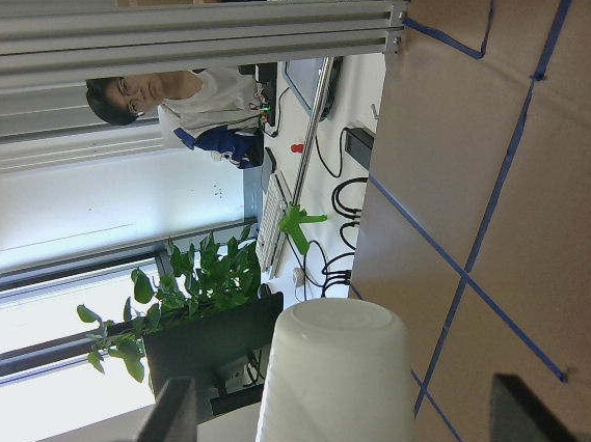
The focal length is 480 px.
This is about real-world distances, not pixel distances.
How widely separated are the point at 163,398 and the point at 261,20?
0.466 m

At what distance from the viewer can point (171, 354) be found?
42.16 inches

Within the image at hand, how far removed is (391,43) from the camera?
59.2 centimetres

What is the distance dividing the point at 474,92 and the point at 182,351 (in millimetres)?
835

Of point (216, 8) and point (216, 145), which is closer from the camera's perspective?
point (216, 8)

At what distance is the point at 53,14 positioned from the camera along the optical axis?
0.446m

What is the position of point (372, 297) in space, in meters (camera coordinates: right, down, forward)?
(0.133, 0.132, 0.833)

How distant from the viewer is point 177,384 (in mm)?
141

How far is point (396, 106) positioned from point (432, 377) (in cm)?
39.5

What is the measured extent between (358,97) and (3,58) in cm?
58.6

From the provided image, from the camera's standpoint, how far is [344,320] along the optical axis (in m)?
0.206

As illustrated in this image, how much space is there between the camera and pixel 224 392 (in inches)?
47.75

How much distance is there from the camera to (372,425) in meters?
0.188

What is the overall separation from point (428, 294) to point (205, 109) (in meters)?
1.176

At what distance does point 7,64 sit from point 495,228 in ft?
1.685

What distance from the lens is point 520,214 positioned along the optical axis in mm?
487

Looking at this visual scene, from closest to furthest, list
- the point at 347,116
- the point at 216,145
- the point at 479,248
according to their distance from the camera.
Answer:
1. the point at 479,248
2. the point at 347,116
3. the point at 216,145

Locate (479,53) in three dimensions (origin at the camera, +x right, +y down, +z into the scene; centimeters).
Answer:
(18.9, -17.3, 49.1)

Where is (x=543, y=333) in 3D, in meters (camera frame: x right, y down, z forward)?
(0.255, 0.116, 0.493)

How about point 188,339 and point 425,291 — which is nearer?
point 425,291

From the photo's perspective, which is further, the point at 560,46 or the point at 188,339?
the point at 188,339

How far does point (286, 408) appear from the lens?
196 millimetres

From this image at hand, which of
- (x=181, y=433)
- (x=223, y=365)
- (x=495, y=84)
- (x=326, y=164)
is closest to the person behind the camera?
(x=181, y=433)
